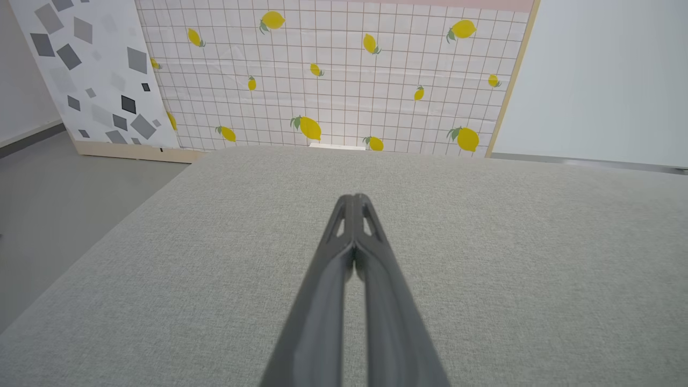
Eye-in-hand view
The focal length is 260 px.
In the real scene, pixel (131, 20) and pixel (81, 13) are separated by 19 centimetres, point to point.
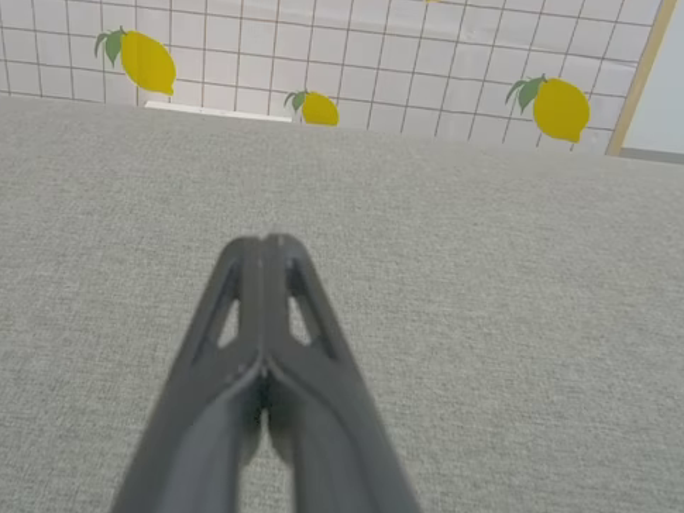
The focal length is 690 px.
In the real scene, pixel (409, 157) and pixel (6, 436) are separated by 29 centimetres, point to point.
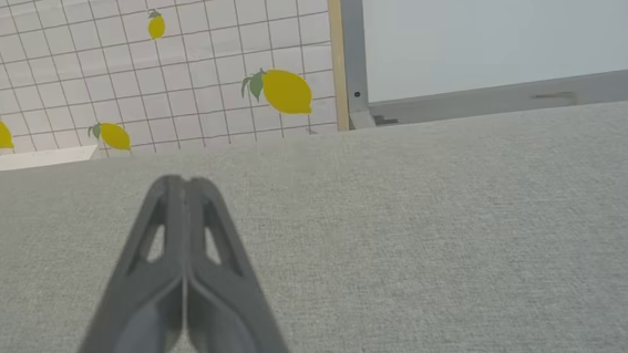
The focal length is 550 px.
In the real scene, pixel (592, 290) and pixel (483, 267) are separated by 5 centimetres, point to point.
